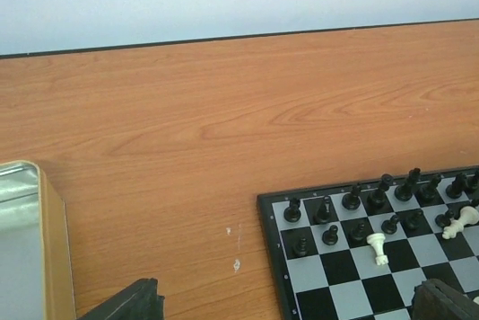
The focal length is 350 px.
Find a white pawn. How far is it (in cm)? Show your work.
Location: (469, 214)
Edge pixels: (443, 231), (477, 210)
Span in the image = √((477 − 443)² + (231 − 210)²) = 40 px
Real span ≈ 4.3 cm
Distance from the camera = focal length × real span ÷ span in the image = 350 × 4.3 ÷ 40 = 37.6 cm
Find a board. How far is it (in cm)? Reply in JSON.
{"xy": [344, 304], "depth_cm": 30.9}
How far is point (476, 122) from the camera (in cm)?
50.5
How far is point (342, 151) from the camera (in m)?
0.443
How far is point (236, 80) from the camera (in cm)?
50.8
